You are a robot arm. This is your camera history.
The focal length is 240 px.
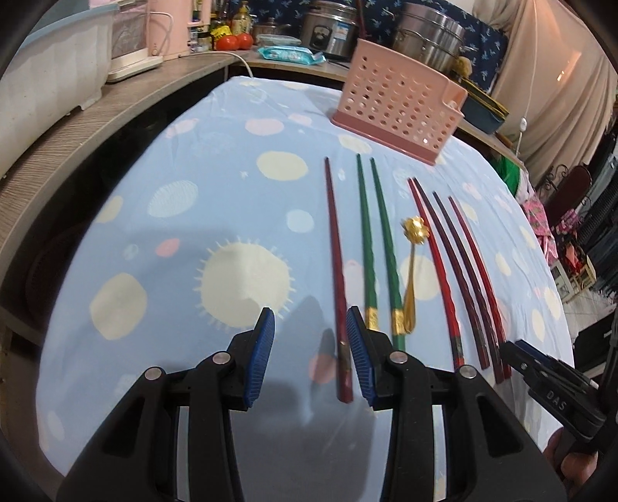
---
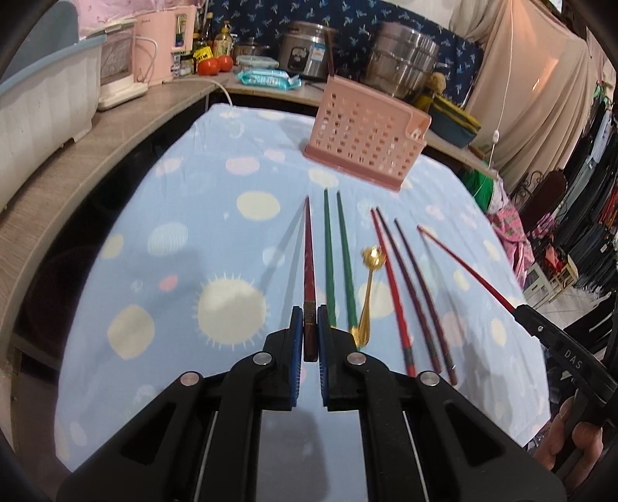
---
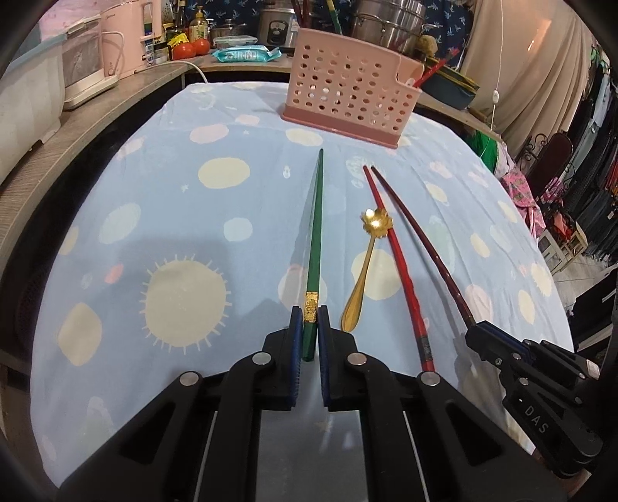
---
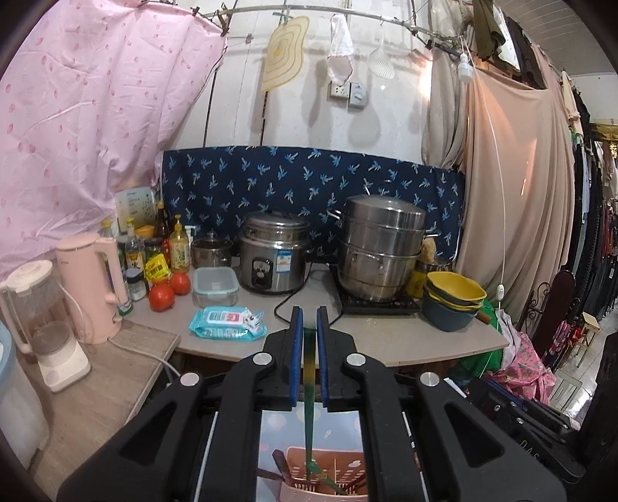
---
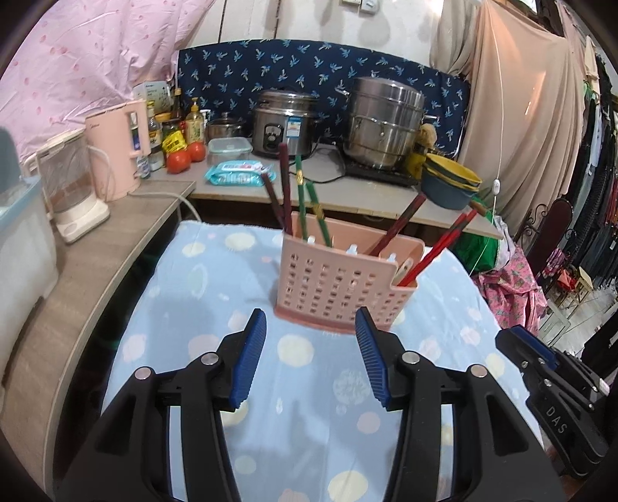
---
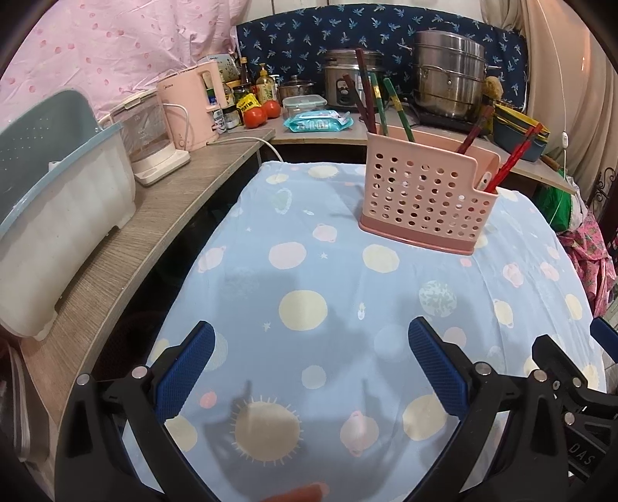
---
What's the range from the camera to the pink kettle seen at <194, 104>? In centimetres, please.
49.4
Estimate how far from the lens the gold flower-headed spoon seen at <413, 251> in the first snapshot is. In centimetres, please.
20.7
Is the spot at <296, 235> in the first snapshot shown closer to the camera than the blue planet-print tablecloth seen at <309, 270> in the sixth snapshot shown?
yes
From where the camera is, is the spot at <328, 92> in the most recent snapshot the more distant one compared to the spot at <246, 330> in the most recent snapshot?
yes
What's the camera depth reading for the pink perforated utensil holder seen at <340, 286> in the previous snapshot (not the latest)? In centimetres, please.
28.8
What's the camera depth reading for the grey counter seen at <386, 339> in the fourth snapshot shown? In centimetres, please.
62.5
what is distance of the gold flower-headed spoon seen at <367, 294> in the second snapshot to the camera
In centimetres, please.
24.2
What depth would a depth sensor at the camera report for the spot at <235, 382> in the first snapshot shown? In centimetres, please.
6.8
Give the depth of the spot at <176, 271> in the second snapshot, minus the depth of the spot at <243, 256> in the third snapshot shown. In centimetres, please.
2.8
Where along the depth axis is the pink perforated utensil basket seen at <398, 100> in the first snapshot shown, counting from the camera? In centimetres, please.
27.2
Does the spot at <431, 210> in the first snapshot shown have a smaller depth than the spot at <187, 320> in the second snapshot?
no
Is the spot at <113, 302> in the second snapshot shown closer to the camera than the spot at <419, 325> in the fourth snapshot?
yes
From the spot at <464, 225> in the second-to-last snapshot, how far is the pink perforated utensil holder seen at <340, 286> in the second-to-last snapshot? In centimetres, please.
19.2
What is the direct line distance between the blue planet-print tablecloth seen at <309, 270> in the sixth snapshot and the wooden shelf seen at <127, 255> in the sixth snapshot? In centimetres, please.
27.5
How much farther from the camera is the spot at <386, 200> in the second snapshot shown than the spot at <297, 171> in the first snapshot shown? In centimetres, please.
13.1
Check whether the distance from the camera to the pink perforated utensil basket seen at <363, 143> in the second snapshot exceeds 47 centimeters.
no
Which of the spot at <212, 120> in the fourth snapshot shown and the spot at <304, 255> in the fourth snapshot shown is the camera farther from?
spot at <212, 120> in the fourth snapshot shown
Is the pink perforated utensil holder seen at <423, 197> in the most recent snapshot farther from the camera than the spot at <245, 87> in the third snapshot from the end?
no
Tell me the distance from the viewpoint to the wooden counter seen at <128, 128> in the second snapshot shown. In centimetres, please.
26.5
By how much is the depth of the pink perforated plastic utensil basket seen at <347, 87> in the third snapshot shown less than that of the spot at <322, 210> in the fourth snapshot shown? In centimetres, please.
74.9
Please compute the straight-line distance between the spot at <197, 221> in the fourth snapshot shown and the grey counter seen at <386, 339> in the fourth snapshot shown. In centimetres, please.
94.1
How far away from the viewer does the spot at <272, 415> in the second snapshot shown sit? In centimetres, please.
14.8
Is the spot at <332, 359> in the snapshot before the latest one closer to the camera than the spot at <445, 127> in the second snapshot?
yes
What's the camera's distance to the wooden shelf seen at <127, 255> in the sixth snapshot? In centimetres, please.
28.2
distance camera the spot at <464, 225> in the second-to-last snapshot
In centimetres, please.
27.5
